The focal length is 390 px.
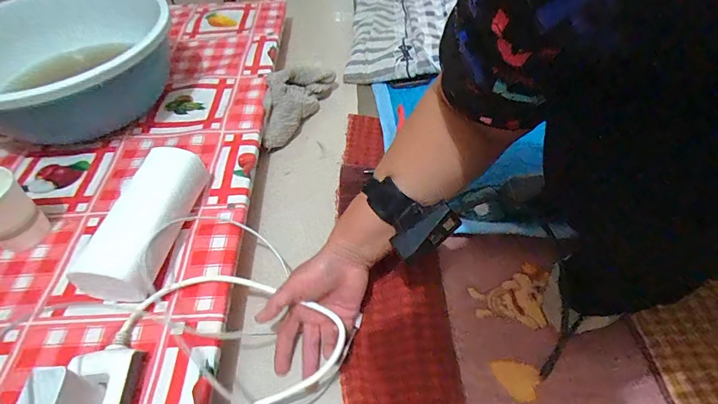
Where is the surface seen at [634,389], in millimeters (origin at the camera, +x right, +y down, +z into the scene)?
(293, 199, 418)

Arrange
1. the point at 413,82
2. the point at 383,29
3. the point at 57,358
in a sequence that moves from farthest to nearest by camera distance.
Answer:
the point at 383,29 → the point at 413,82 → the point at 57,358

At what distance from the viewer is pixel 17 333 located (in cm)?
40.8

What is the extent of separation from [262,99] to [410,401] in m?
0.50

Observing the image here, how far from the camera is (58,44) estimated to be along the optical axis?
34.05 inches

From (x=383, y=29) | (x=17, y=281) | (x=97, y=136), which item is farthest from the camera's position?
(x=383, y=29)

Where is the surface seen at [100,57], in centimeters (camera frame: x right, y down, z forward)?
(-43.3, -24.2, 66.0)

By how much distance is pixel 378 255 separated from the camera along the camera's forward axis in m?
0.43

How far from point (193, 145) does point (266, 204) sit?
5.50 inches

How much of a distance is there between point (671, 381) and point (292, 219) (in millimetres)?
491

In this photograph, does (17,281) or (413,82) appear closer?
(17,281)

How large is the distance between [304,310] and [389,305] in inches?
4.09

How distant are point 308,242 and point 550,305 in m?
0.33

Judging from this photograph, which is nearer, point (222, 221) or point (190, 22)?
point (222, 221)

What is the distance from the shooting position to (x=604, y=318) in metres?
0.46

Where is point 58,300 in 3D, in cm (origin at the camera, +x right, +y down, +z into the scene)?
(-32.7, 10.7, 42.7)

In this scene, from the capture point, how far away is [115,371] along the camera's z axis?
1.160 ft

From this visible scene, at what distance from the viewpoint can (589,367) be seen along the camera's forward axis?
1.426ft

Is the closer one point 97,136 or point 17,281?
point 17,281

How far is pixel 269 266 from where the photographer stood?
55.8cm

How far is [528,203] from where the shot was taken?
0.52m

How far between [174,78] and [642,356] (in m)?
0.79

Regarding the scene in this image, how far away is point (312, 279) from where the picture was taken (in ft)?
1.37
